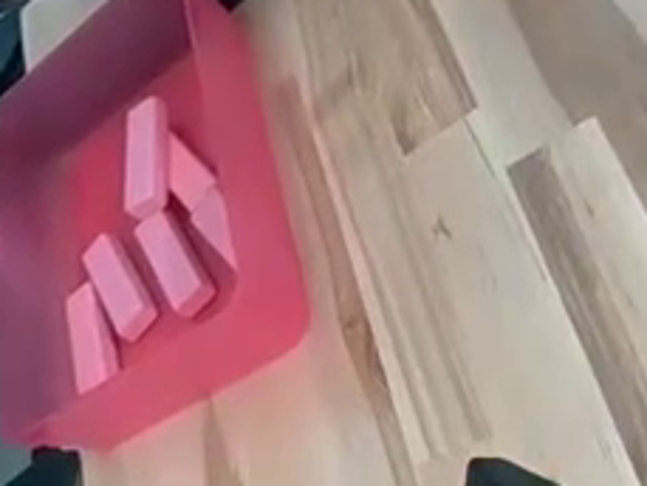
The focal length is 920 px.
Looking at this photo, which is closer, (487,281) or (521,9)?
(487,281)

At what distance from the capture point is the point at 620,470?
356 mm

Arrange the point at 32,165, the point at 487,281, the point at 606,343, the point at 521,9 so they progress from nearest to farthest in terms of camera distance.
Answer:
the point at 606,343, the point at 487,281, the point at 521,9, the point at 32,165

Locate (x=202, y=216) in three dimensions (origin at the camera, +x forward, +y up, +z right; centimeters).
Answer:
(53.1, 1.5, -7.2)

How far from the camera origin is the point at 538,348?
0.396 metres

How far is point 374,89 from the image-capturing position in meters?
0.509

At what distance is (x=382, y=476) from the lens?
414 mm

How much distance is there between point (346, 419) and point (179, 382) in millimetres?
95

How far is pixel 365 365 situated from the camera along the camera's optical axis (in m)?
0.443

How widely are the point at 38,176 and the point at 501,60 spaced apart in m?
0.333

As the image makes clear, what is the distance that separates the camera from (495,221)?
43.2 centimetres

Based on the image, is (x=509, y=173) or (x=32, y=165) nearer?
(x=509, y=173)

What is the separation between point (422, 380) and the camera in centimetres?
42.1

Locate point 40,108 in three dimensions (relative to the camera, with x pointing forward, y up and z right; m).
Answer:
(0.625, 0.092, -0.196)

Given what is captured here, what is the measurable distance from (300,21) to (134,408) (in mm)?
251

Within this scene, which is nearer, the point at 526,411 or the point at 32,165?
the point at 526,411

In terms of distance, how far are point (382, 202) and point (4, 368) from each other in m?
0.233

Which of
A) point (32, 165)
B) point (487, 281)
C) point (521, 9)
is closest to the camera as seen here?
point (487, 281)

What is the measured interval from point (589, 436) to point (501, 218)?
11.0cm

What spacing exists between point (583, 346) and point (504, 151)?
0.346 ft

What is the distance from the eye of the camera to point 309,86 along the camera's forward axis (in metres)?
0.540

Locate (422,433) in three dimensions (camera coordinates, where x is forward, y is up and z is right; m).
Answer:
(0.411, -0.086, 0.043)

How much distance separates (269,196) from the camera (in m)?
0.501
